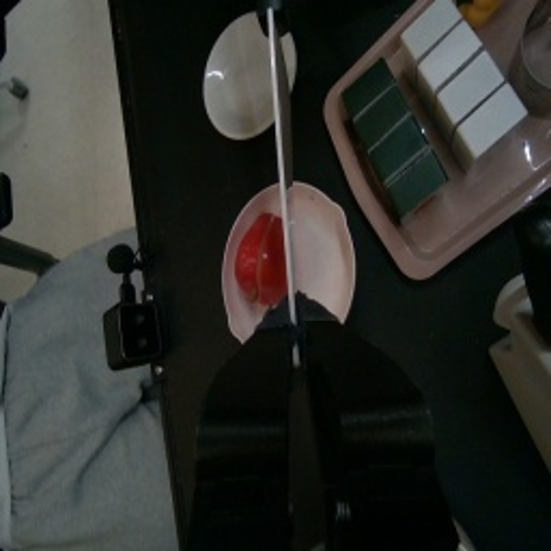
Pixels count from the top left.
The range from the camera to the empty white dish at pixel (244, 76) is 13.7 inches.
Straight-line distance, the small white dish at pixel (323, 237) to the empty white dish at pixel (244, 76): 6.2 inches.
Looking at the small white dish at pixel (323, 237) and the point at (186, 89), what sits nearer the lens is the small white dish at pixel (323, 237).
